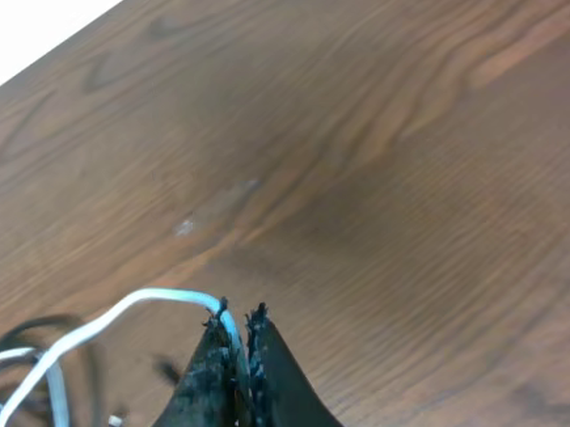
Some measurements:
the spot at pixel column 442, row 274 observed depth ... 0.316 m
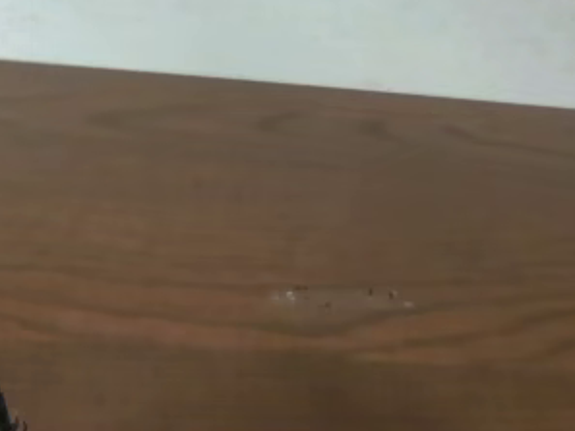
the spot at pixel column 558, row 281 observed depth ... 0.392 m
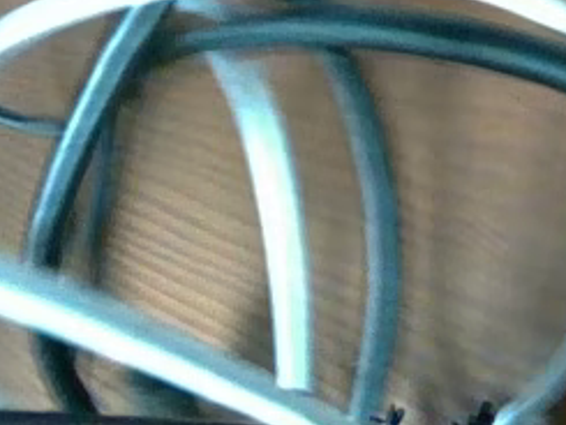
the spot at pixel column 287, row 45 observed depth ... 0.166 m
